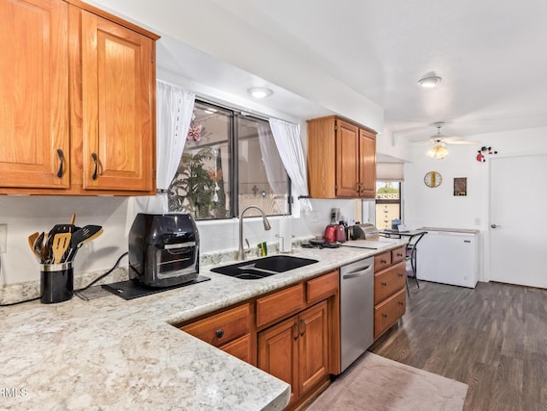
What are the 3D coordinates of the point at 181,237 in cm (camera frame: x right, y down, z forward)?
(-47, 16, 162)

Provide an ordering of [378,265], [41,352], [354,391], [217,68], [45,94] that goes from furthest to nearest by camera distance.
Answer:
[378,265]
[354,391]
[217,68]
[45,94]
[41,352]

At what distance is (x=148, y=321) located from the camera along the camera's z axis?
115cm

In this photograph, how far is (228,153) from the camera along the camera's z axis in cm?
252

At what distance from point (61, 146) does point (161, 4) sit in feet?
2.79

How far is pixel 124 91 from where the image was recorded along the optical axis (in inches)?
55.3

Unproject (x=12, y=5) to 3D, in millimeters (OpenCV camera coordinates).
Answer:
(-922, -707, 1112)

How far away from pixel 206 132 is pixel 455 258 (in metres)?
4.32

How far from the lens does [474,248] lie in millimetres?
4744

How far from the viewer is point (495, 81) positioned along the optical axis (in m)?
2.93

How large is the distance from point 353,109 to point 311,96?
0.78 metres

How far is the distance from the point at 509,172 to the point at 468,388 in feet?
12.7

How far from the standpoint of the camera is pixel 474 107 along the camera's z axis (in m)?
3.72

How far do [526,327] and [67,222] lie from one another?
422 centimetres

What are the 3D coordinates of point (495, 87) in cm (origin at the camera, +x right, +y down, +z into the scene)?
(211, -113, 309)

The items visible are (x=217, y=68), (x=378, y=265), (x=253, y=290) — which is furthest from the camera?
(x=378, y=265)

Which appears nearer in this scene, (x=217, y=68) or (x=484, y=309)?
(x=217, y=68)

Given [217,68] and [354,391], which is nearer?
[217,68]

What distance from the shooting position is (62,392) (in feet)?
2.35

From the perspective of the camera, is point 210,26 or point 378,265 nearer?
point 210,26

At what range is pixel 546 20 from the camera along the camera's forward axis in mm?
1980

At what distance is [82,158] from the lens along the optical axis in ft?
4.20

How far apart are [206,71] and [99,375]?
170 centimetres
